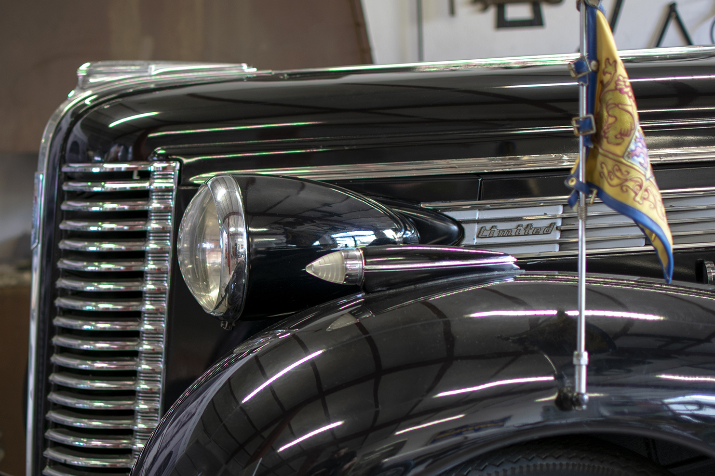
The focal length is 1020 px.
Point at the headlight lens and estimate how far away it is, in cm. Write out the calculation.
Position in the image: (215, 248)
Edge pixels: (213, 178), (217, 316)
Apparent span = √((217 - 213)² + (316 - 178)²) = 138 px
Actual span ≈ 19.7 cm
Depth = focal length · actual span / apparent span = 1020 · 19.7 / 138 = 145.6 cm
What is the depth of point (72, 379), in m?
1.739
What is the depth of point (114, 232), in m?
1.696
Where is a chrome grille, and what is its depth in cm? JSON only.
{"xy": [105, 332], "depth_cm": 171.4}
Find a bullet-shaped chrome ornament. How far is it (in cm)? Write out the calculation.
Position in the image: (403, 264)
Edge pixels: (305, 270), (514, 259)
Apparent span = √((514 - 305)² + (270 - 259)²) = 209 px
Actual span ≈ 29.4 cm
Depth = focal length · actual span / apparent span = 1020 · 29.4 / 209 = 143.5 cm
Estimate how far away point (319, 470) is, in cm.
124.4
